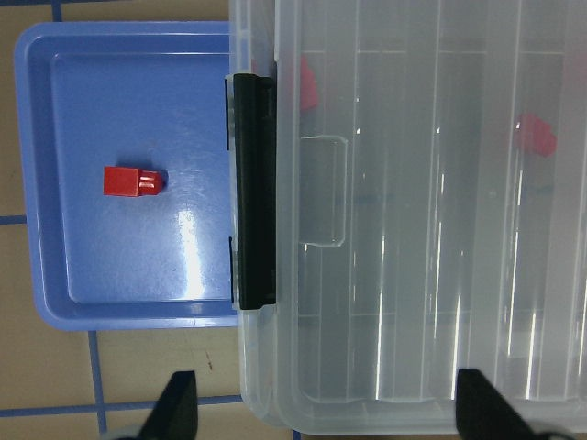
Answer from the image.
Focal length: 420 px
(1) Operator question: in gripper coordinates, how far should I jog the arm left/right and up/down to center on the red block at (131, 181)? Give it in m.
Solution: left by 0.189 / up by 0.068
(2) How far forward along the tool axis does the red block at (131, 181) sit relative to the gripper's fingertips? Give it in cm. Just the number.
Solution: 30.4
